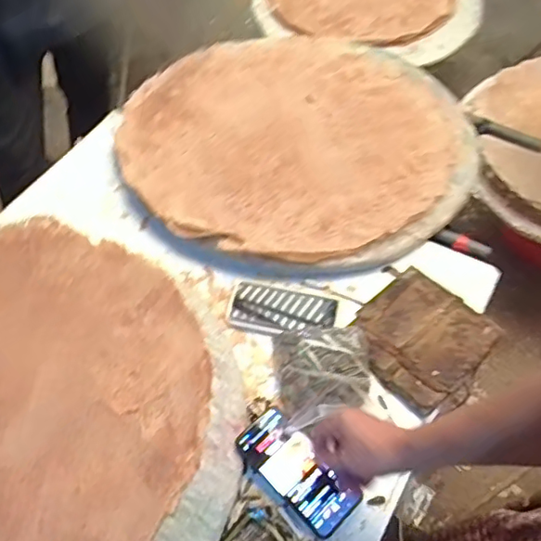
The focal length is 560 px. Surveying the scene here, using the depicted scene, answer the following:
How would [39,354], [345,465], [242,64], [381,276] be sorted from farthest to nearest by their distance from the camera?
[242,64]
[381,276]
[39,354]
[345,465]

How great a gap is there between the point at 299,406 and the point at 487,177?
2.938 ft

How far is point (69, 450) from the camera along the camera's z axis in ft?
2.357

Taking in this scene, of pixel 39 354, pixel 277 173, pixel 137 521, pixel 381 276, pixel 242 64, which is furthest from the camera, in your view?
pixel 242 64

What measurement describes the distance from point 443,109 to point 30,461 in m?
0.923

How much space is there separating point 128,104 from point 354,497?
0.830m

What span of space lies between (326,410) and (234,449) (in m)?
0.129

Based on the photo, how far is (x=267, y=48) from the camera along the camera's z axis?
1190mm

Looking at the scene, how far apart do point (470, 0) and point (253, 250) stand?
1370 mm

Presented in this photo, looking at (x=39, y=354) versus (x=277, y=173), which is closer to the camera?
(x=39, y=354)

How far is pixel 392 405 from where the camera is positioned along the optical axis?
765mm

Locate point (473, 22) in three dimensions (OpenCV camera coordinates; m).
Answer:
(0.614, -0.748, 1.717)

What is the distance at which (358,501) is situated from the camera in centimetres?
67.9

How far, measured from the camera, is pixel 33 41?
1.217m

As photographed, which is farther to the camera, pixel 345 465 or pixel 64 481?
pixel 64 481

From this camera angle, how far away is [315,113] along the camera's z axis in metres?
1.091

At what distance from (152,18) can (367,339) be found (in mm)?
1756

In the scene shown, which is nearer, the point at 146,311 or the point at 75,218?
the point at 146,311

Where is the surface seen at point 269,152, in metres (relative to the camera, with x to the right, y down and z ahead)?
(-0.002, -0.213, 1.021)

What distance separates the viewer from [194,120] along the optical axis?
1.078 m

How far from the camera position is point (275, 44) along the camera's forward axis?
1.205 m

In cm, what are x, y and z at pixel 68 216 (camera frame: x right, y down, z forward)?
(-38.8, -10.3, 108.1)

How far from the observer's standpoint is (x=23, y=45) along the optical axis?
3.948 ft
